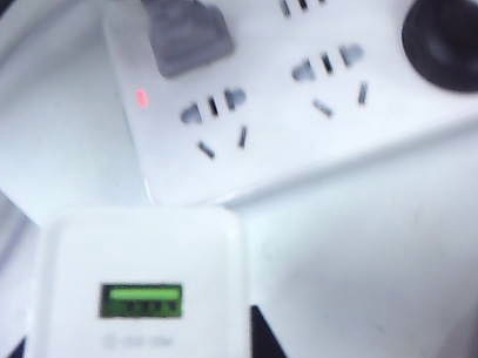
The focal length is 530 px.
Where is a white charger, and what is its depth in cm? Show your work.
Position in the image: (141, 310)
Edges: (35, 300), (247, 300)
Size in pixels = 247 − 35 = 212 px
Physical size ≈ 3.1 cm
Distance = focal length × physical size ÷ size in pixels = 530 × 3.1 ÷ 212 = 7.8 cm
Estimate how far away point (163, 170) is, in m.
0.188
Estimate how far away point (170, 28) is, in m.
0.175
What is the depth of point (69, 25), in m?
0.247
